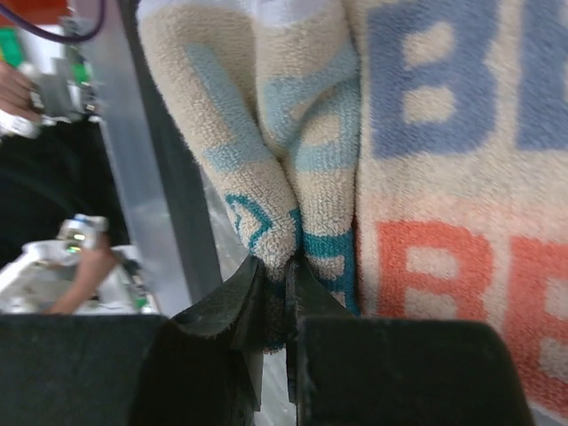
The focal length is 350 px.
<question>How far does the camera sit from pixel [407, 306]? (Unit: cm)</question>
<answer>11.5cm</answer>
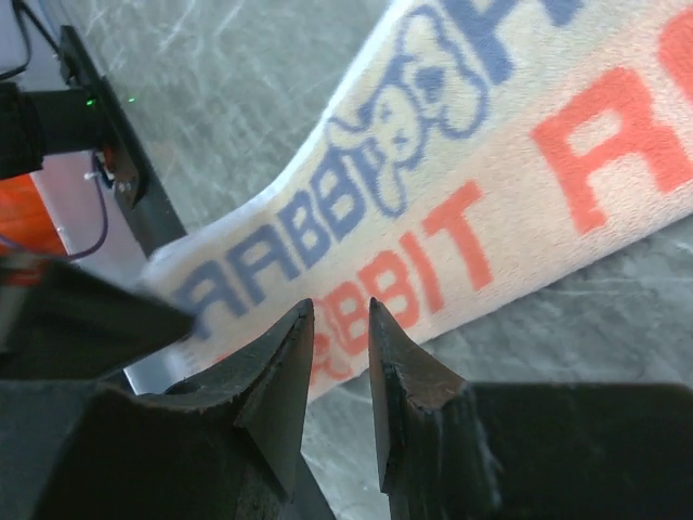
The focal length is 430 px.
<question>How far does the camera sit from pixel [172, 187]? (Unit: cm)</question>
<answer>39.9cm</answer>
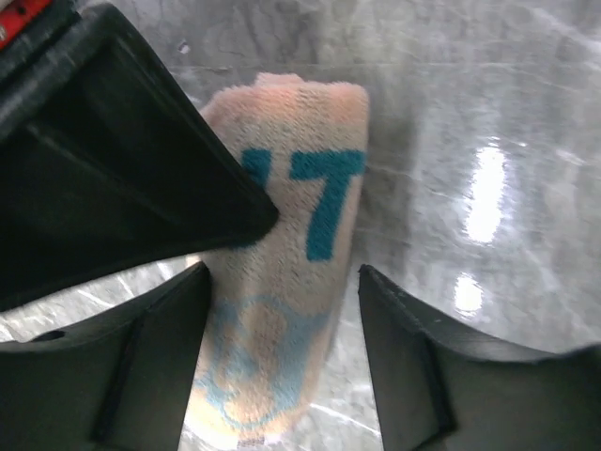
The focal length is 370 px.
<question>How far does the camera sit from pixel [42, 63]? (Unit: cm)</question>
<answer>6.8cm</answer>
